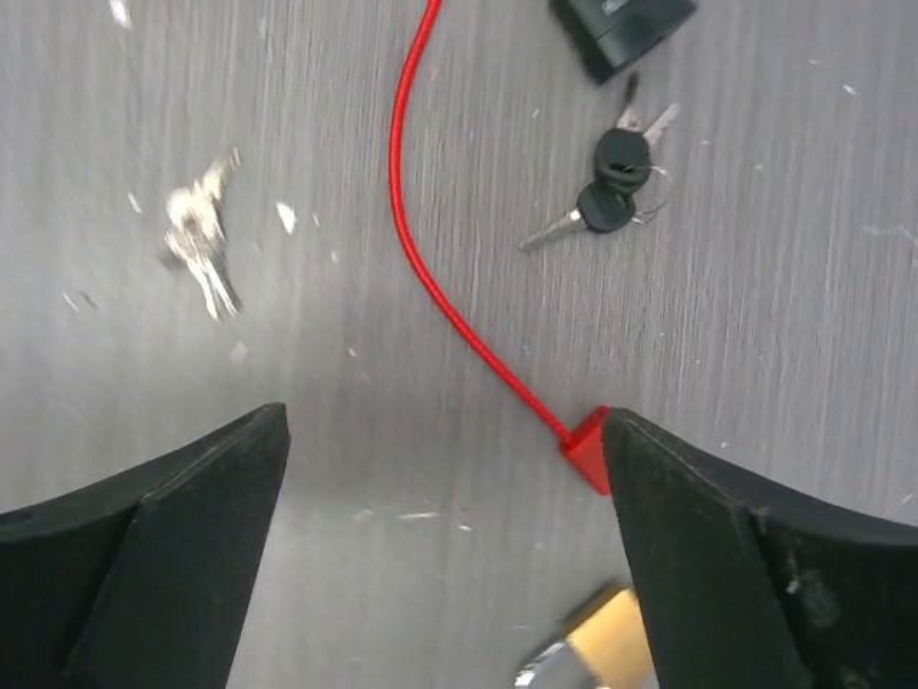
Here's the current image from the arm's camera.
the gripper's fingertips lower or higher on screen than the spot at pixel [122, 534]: Higher.
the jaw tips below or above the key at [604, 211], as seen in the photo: Below.
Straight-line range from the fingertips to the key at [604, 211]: 7 in.
